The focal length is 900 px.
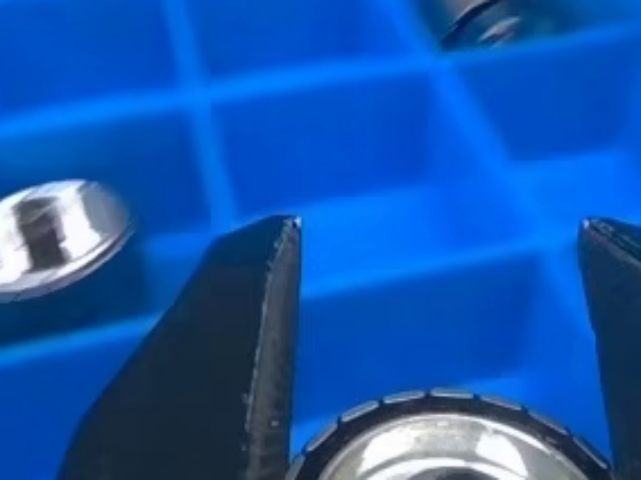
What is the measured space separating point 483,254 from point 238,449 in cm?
10.4

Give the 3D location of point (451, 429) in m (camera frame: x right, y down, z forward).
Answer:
(0.017, 0.024, 0.119)

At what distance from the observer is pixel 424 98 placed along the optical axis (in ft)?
0.618

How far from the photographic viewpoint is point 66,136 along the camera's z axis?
17.0 cm

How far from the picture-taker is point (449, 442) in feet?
0.385

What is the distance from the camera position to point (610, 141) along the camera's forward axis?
0.208 m

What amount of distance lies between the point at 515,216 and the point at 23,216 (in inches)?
3.52

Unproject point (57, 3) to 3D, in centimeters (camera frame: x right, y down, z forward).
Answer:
(-5.9, -5.3, 19.9)

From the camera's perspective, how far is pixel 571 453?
0.113 m

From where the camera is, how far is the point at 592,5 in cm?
21.3

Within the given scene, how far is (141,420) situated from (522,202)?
10.9 cm

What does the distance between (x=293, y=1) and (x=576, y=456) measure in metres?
0.140

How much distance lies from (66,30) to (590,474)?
0.151 metres

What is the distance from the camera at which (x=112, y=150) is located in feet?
0.574

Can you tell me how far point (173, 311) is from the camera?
8.0 centimetres

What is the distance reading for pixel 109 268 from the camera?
0.524 ft

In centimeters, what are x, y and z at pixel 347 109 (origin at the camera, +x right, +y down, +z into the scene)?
(0.6, -2.7, 18.5)
